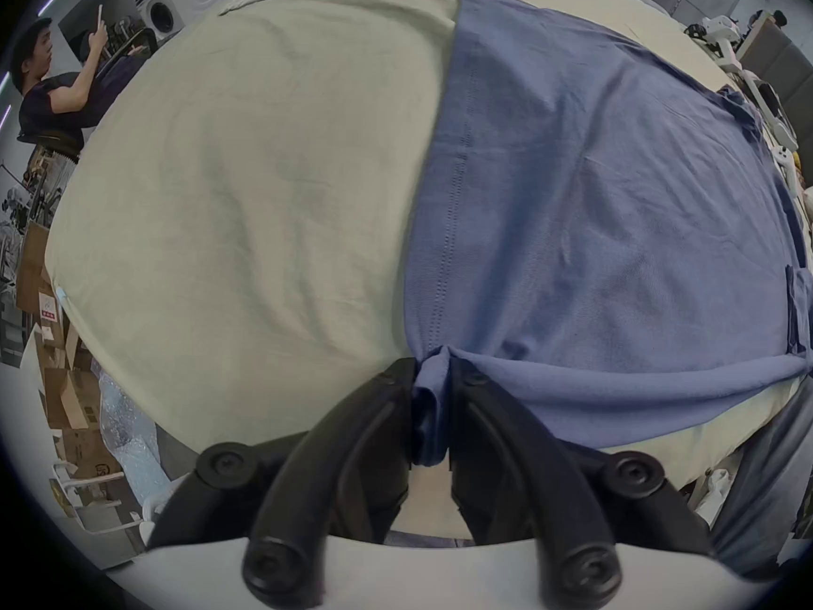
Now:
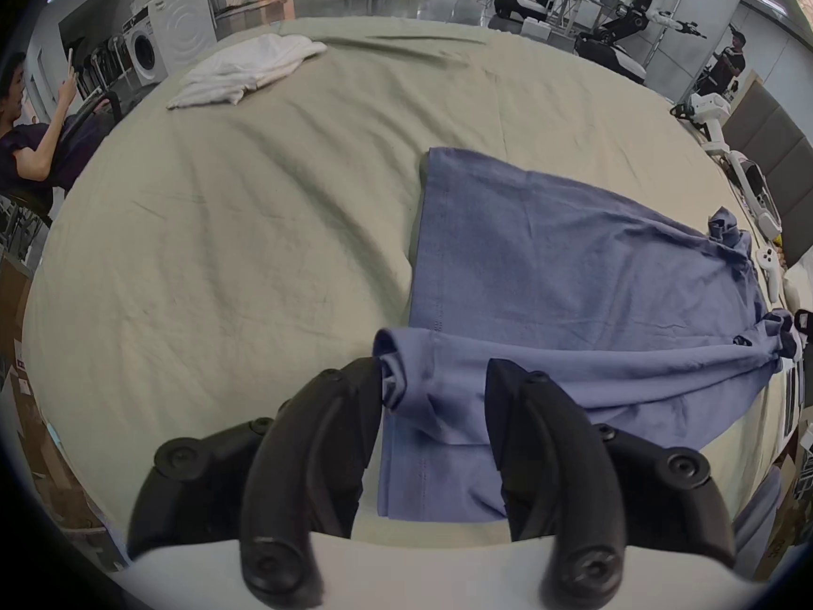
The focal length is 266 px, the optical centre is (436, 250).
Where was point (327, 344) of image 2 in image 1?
[390, 56]
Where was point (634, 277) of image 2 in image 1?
[639, 73]
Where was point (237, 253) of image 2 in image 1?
[312, 37]
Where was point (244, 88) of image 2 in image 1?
out of view
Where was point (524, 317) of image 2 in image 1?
[546, 57]
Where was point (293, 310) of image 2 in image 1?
[362, 47]
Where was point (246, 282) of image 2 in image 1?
[321, 45]
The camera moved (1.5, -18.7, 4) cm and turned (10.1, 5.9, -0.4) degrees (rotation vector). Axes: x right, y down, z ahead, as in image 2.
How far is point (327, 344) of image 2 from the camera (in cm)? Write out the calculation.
Same point in image 1: (390, 56)
Lens distortion: too large to triangulate
Estimated depth: about 15.9 cm
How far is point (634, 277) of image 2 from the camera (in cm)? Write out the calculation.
Same point in image 1: (639, 73)
Lens distortion: too large to triangulate
Estimated depth: about 21.5 cm
